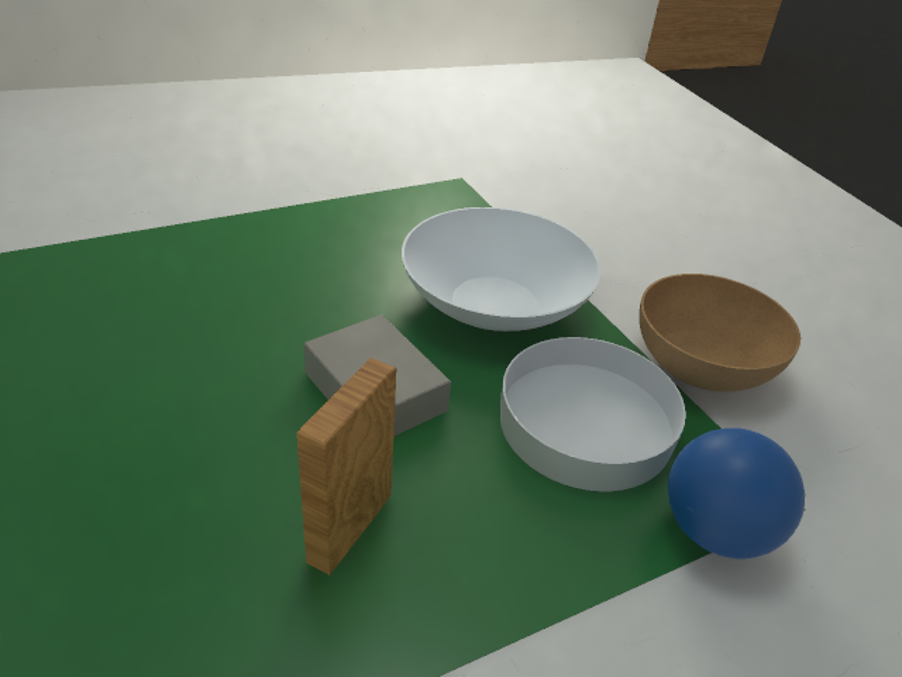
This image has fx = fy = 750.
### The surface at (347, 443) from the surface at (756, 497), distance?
Around 196 mm

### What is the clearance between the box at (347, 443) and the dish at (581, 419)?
Around 80 mm

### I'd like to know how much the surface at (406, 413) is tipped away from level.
Around 90°

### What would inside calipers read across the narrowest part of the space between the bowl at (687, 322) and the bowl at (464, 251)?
Around 31 mm

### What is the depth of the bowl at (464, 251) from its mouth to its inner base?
Around 40 mm

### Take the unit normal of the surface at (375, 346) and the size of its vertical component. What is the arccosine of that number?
Around 0°

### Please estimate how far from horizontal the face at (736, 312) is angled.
Around 61°

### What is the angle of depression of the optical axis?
Around 39°

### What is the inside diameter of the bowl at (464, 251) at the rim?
Around 139 mm

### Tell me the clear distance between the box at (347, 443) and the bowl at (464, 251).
Around 125 mm

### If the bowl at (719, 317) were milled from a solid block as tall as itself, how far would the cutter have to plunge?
Around 36 mm

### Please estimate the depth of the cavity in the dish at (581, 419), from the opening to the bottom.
Around 22 mm

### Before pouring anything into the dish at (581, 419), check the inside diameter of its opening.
Around 108 mm

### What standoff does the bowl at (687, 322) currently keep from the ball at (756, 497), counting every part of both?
Around 61 mm

